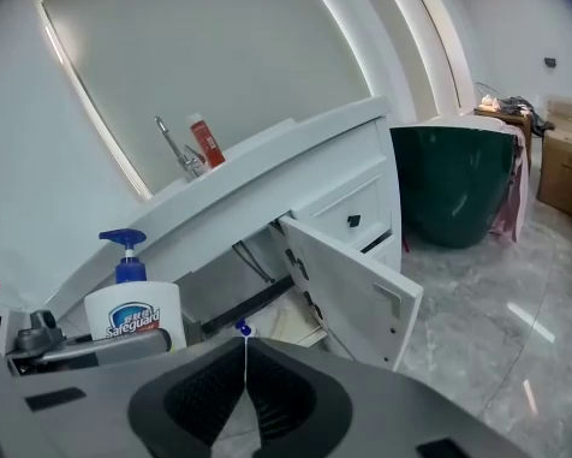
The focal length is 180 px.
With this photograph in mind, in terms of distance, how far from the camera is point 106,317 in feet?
0.293

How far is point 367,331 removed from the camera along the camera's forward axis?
26.4cm

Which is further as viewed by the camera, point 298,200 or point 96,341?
point 298,200

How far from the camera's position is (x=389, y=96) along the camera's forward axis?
43.10 inches

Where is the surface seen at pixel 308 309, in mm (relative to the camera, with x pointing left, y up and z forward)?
(-92, -303, 659)

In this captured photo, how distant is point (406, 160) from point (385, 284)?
691 mm

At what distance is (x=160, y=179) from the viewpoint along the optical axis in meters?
0.729

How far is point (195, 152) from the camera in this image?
587 millimetres

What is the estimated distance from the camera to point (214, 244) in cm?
32.4

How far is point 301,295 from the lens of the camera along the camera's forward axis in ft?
2.389

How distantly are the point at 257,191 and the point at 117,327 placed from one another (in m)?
0.289

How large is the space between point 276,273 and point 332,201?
0.684 m

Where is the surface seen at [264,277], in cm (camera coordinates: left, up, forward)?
(9.8, -23.2, 85.1)

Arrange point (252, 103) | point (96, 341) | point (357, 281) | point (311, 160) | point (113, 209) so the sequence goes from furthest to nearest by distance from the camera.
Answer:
point (252, 103), point (113, 209), point (311, 160), point (357, 281), point (96, 341)

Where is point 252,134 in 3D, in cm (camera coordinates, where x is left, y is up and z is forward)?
(15.3, 48.6, 86.6)

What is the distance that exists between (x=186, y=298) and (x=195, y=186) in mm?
776

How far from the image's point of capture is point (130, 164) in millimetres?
641

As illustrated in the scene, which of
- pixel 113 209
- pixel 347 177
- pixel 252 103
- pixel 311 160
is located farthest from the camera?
pixel 252 103

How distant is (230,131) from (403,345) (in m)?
0.974

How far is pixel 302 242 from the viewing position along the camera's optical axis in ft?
1.079

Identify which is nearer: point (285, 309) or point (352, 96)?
point (285, 309)

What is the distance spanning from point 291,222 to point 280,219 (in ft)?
0.114

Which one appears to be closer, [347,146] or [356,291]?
[356,291]
